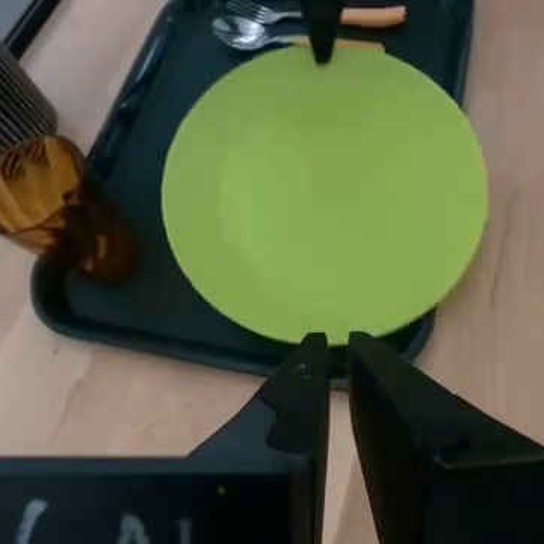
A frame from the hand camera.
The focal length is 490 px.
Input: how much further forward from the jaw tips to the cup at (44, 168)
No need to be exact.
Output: 309 millimeters
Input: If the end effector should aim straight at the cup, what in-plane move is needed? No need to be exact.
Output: Left by 215 millimeters, up by 3 millimeters
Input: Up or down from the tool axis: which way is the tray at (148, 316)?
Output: Down
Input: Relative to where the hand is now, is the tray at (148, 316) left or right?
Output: Left
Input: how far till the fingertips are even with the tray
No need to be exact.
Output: 288 millimeters
